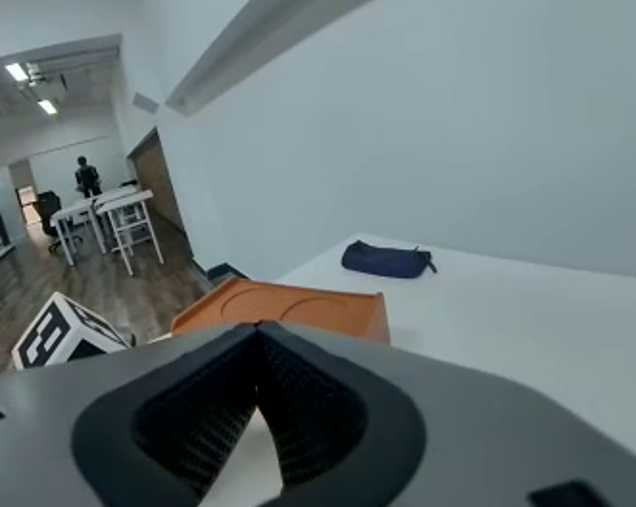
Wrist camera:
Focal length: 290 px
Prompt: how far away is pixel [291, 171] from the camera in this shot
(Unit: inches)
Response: 46.6 in from the camera.

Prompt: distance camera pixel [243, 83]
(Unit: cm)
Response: Roughly 115.6 cm from the viewpoint.

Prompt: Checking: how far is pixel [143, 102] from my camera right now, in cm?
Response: 175.5 cm or so.

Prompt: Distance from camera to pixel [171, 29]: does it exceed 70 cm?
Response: Yep.

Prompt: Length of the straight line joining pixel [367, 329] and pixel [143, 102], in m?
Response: Best guess: 2.338 m.

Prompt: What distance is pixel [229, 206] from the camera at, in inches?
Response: The camera is 74.2 in from pixel [229, 206].

